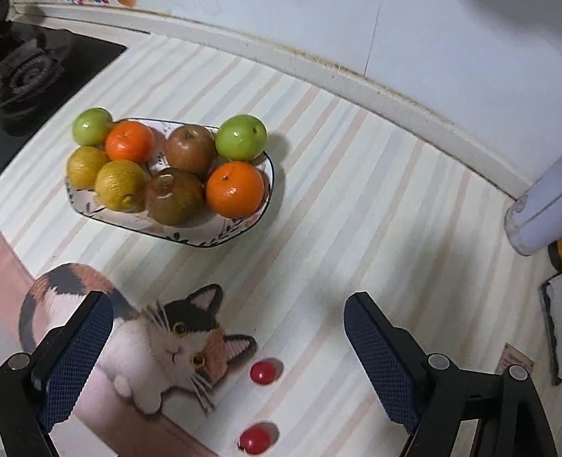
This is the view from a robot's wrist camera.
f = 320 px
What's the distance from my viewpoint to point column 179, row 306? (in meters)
Point column 179, row 306 sits about 0.329 meters away.
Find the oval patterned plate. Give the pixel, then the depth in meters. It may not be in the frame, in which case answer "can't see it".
column 227, row 234, 0.340 meters
